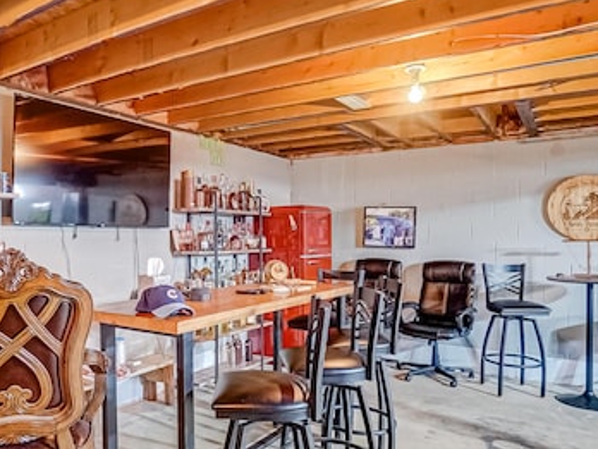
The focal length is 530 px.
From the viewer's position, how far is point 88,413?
171cm

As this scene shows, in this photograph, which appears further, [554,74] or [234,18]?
[554,74]

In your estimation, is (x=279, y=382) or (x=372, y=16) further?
(x=372, y=16)

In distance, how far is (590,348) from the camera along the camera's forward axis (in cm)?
479

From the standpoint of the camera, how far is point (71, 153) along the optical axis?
11.7ft

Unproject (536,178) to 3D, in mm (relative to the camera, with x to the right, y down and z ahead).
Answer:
(2282, -449, 5678)

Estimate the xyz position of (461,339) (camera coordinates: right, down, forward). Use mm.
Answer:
(1649, 1210, 5874)

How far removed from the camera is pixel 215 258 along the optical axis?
5.00 meters

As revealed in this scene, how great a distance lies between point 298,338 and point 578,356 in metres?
2.61

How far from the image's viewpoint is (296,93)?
398 centimetres

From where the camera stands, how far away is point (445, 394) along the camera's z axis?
4.88 metres

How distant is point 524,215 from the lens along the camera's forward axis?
5710 millimetres

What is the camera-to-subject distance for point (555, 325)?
18.2 ft

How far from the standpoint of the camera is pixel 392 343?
11.2 feet

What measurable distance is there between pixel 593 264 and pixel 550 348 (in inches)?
35.1

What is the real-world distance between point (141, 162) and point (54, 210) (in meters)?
0.98

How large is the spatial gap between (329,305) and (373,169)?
14.2 feet

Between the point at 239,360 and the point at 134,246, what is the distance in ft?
6.00

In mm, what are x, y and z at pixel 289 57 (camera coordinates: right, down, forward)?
(-72, -945, 3075)

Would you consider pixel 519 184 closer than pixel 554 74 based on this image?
No

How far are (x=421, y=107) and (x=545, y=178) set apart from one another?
200 centimetres

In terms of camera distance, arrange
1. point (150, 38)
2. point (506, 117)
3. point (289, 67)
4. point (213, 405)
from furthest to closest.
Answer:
point (506, 117), point (289, 67), point (150, 38), point (213, 405)

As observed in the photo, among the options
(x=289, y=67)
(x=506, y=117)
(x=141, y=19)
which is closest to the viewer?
(x=141, y=19)
